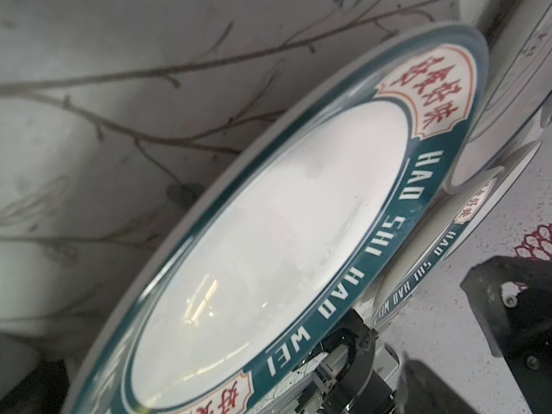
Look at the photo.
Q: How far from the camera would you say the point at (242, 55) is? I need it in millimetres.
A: About 73 mm
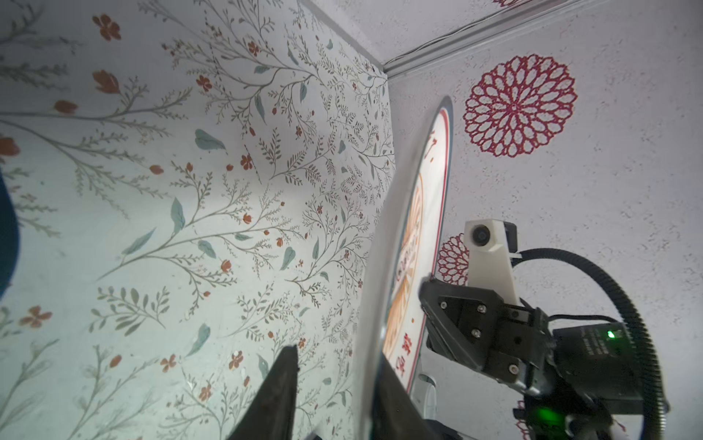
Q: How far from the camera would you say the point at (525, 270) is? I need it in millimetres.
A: About 609 mm
